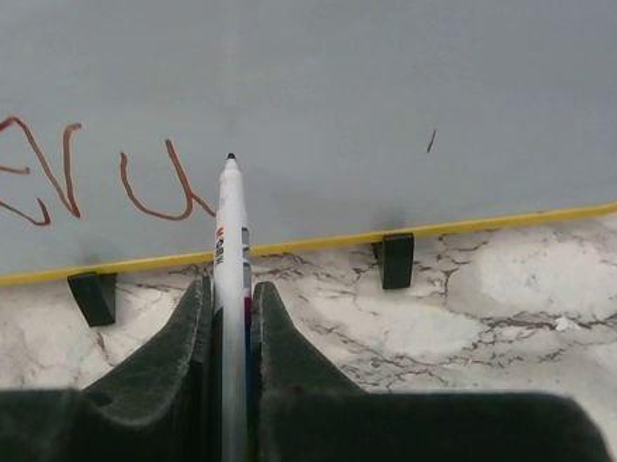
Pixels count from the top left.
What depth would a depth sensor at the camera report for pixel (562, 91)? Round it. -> About 21 cm
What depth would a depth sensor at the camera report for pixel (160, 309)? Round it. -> About 26 cm
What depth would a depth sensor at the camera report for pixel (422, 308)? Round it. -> About 26 cm
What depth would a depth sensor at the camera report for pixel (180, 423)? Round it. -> About 7 cm
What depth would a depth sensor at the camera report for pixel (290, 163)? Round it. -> About 21 cm
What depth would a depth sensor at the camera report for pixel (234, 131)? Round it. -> About 19 cm
